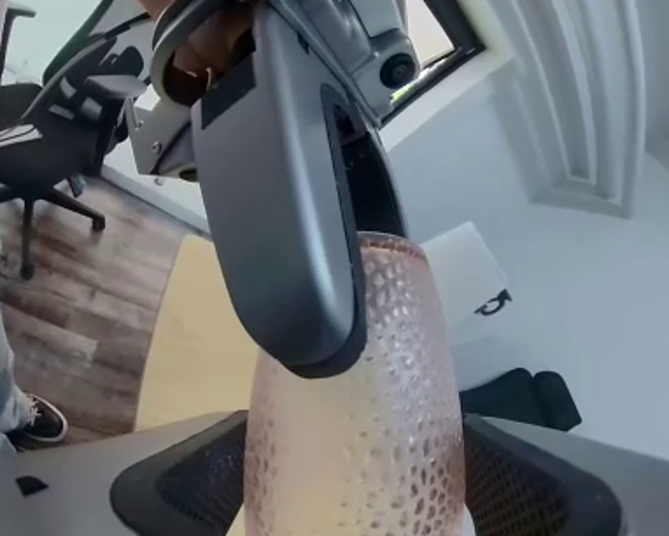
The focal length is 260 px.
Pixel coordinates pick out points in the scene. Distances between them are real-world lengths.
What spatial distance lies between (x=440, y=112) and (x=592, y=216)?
3.767ft

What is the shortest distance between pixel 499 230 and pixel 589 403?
4.000ft

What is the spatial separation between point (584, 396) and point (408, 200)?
1425 mm

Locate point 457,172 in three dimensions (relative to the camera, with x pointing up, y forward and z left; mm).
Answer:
(556, 1391, -698)

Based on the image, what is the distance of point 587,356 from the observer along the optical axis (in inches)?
38.08

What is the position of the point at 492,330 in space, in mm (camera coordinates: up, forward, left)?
(-365, 1404, -949)

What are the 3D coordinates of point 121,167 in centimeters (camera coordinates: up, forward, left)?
(56.3, 121.2, 116.3)

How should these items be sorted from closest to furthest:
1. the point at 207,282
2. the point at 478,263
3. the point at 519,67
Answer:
the point at 478,263
the point at 207,282
the point at 519,67

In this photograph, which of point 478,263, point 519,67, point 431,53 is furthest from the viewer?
point 431,53

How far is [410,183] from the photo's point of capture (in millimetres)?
1426

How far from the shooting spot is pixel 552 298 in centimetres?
122.6

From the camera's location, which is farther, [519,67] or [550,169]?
[550,169]

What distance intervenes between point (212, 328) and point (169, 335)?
2.82 inches

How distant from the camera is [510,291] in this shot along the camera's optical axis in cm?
142.7

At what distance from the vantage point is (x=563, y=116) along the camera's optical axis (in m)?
1.10

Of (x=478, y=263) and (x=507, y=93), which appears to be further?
(x=507, y=93)

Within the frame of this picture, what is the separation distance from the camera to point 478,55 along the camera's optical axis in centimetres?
107.3

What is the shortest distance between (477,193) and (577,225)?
67.2 cm

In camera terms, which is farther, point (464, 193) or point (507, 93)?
point (464, 193)

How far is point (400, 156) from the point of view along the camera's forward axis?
51.23 inches

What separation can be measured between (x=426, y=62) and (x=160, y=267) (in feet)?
6.12

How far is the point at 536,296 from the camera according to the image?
1299mm

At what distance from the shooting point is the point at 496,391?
3.767 feet
